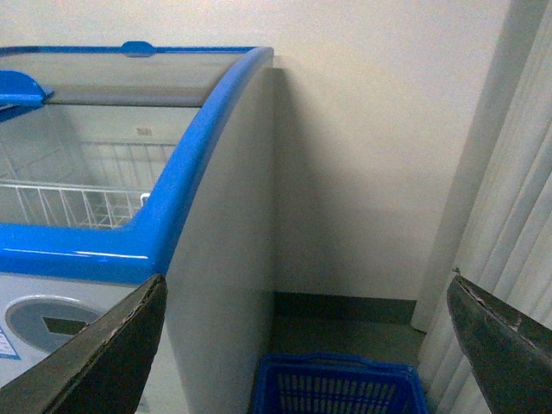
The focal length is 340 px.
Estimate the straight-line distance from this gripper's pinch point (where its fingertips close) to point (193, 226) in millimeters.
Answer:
214

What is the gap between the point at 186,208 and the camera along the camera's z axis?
28.0 cm

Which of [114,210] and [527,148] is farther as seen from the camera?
[114,210]

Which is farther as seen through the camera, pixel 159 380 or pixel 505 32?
pixel 505 32

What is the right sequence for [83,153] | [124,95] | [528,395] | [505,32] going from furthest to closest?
[83,153] > [505,32] > [124,95] > [528,395]

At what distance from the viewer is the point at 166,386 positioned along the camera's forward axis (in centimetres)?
30.2

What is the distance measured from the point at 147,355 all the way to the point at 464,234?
0.726m

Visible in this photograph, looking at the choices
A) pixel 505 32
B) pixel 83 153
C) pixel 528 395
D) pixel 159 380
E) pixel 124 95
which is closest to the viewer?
pixel 528 395

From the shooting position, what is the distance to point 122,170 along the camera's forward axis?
826 mm

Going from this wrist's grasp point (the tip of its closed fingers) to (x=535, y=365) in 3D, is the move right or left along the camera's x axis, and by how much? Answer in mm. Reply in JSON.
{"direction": "right", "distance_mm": 46}

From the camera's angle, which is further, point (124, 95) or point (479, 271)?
point (479, 271)

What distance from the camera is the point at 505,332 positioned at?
0.077 m

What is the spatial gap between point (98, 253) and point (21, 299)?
10.0 cm

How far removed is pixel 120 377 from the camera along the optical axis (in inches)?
3.00

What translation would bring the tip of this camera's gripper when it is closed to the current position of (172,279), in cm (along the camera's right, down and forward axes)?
(-8.7, 3.0, 16.1)

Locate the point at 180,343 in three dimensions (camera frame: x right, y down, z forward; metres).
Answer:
(-0.080, 0.111, 0.287)

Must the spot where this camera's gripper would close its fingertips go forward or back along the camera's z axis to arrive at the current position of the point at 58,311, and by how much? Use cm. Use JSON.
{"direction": "forward", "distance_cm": 17.6}

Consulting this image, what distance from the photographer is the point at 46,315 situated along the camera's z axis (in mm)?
281

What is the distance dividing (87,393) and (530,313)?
1.946ft

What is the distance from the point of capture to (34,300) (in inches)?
10.73

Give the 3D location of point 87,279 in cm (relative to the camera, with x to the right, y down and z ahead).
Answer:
(-13.7, 4.9, 24.8)

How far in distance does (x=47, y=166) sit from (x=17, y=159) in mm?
73

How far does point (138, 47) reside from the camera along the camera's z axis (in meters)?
0.717

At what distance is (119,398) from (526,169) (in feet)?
1.948

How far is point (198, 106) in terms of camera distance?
419 millimetres

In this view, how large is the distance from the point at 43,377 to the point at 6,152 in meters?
0.759

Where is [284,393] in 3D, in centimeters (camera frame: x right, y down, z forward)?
(1.9, 42.8, 80.0)
